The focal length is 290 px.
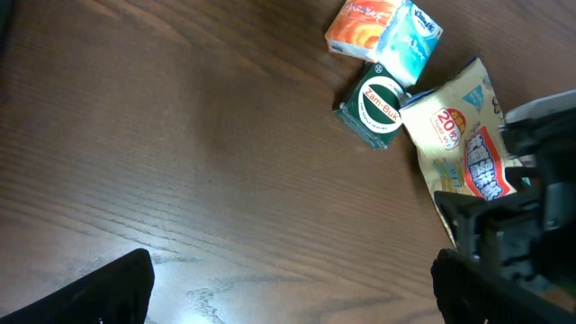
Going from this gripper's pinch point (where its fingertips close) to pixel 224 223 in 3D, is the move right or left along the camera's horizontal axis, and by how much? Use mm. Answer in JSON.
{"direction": "left", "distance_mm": 59}

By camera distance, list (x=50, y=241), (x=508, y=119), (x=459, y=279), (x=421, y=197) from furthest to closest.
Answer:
(x=421, y=197)
(x=50, y=241)
(x=508, y=119)
(x=459, y=279)

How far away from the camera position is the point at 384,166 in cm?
31.5

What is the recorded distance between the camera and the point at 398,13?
269 millimetres

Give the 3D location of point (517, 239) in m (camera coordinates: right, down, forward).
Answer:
(0.148, 0.050, 0.189)

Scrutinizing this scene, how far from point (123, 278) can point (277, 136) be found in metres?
0.213

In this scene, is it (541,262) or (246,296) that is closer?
(541,262)

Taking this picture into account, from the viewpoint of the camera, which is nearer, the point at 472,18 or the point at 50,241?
the point at 50,241

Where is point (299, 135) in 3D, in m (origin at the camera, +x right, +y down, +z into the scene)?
(0.009, -0.027, 0.289)

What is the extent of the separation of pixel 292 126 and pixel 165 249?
16.1cm

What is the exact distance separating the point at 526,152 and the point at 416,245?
0.179 m

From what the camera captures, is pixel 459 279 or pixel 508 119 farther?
pixel 508 119

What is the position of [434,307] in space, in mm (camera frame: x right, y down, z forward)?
(167, 167, 335)

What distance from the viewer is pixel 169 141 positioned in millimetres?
256

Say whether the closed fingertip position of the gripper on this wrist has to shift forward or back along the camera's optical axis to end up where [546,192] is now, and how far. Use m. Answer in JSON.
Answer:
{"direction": "forward", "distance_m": 0.082}

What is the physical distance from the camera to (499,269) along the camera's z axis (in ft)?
0.646

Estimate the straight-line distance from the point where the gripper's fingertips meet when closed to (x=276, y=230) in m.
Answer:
0.191

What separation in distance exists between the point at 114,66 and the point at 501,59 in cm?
43.0

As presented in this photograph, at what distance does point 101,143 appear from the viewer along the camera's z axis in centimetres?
24.2

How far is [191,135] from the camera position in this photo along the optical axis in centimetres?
26.1

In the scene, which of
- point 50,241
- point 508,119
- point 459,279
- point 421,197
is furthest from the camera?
point 421,197

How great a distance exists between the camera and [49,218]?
232 mm

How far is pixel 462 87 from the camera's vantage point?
0.294 metres

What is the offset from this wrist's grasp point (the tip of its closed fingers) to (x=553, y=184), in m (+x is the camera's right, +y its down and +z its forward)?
(0.160, -0.021, 0.079)

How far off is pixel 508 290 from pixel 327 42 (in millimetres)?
277

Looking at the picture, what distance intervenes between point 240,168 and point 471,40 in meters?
0.313

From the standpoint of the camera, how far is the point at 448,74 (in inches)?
13.31
